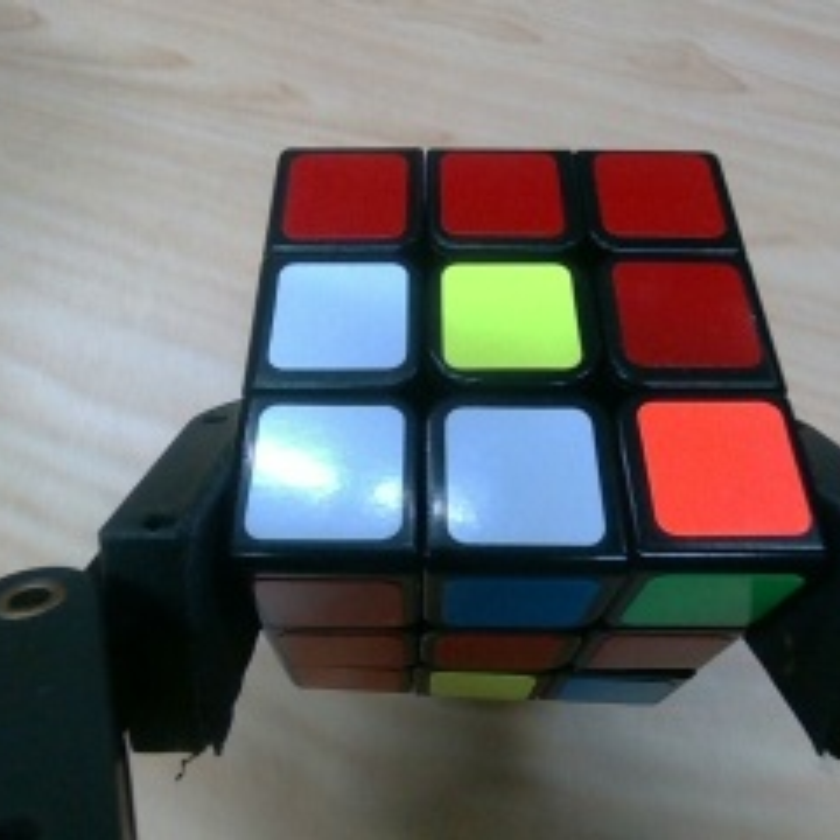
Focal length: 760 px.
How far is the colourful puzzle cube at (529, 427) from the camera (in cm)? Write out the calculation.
Physical size ≈ 5.1 cm
Opposite edges: (246, 427), (792, 427)
Size in pixels = 792 - 246 = 546 px
Distance = focal length · physical size / size in pixels = 760 · 5.1 / 546 = 7.1 cm
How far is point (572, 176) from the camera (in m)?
0.087
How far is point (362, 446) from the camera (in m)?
0.070
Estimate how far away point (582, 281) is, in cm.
7.9
